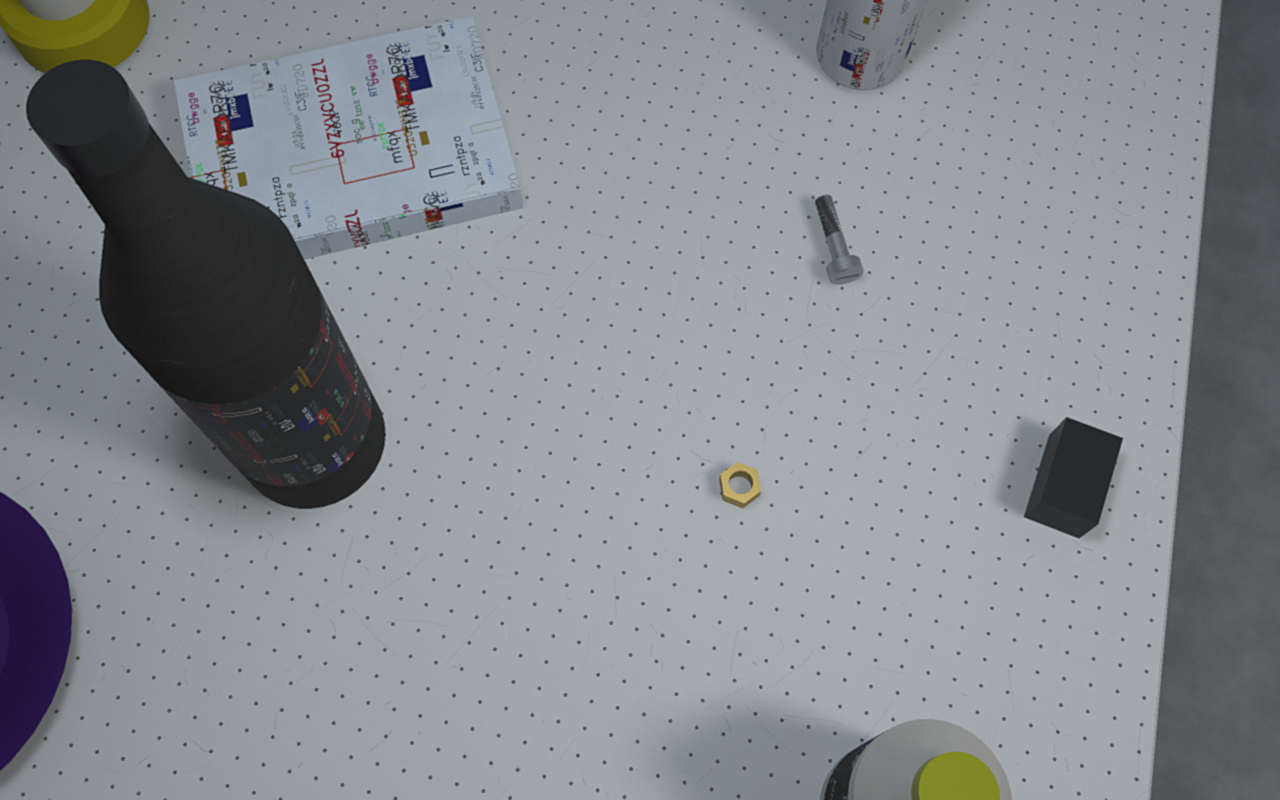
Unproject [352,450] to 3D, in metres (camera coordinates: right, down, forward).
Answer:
(-0.138, 0.024, 0.602)

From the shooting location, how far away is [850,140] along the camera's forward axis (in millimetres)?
720

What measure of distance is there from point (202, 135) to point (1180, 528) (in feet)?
4.060

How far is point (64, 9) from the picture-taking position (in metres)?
0.694

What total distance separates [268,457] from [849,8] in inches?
15.03

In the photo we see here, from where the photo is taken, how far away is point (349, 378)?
1.853 ft

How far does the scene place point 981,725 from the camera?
1.978ft

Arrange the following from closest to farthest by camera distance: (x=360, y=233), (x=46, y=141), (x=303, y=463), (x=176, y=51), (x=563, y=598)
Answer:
(x=46, y=141)
(x=303, y=463)
(x=563, y=598)
(x=360, y=233)
(x=176, y=51)

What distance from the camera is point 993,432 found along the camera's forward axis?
0.657 m

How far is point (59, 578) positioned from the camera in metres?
0.602

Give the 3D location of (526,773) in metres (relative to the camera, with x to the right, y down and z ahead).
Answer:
(-0.054, 0.177, 0.592)

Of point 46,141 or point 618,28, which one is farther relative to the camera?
point 618,28

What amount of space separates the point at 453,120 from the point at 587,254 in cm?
10.6

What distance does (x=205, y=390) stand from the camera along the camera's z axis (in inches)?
19.02

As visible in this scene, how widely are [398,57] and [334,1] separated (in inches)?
2.98

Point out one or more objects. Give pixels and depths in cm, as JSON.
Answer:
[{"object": "block", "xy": [1073, 478], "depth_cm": 61.9}, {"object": "bolt", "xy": [837, 245], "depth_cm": 67.9}]

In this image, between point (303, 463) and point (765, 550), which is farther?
point (765, 550)

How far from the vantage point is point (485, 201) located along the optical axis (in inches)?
26.91
